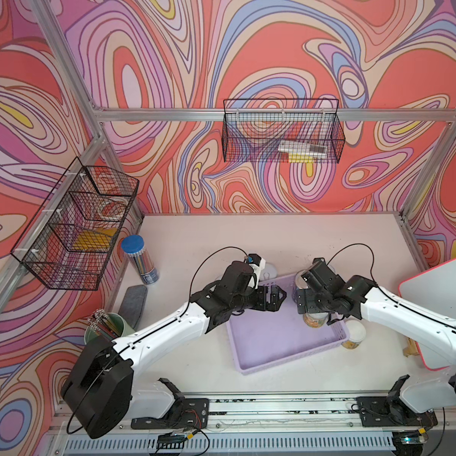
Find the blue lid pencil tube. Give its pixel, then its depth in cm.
(150, 274), 97.1 cm
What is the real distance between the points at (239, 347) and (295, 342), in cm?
17.5
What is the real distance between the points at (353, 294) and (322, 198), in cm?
70.8
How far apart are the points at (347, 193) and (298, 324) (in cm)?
60.2
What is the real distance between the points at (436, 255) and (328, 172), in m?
0.52
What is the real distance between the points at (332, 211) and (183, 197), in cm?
66.5
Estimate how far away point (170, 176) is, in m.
1.12
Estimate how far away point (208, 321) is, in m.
0.57
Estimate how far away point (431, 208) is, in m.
1.10
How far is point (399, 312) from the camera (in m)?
0.52
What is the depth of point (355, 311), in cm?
57.3
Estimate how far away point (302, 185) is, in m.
1.16
